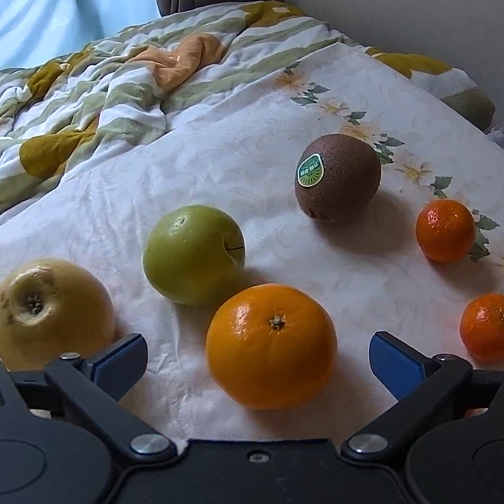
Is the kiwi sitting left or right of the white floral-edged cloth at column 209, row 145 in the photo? Right.
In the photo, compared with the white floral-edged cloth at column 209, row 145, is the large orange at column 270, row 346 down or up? Down.
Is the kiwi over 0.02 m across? Yes.
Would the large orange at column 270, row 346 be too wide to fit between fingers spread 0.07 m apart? No.
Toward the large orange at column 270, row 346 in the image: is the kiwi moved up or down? Down.
